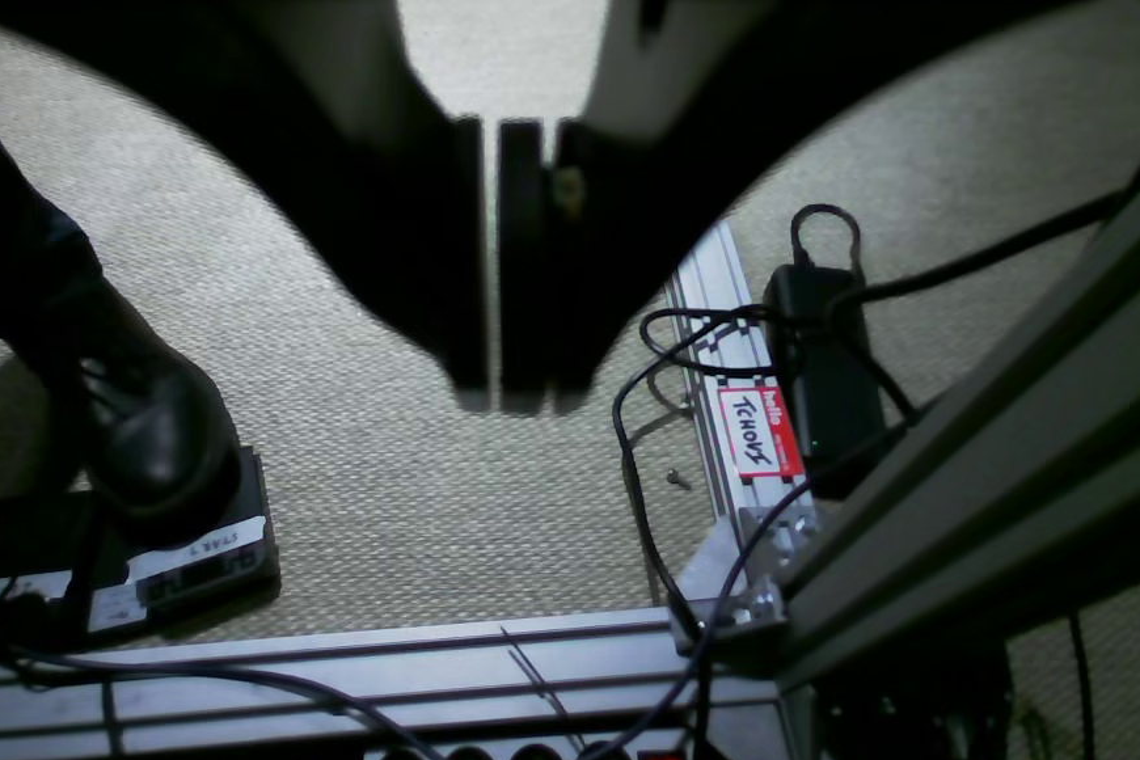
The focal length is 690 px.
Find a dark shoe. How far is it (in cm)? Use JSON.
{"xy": [142, 419], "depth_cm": 54.4}
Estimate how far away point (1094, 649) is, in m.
0.553
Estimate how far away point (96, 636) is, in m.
0.482
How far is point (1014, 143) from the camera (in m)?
0.889
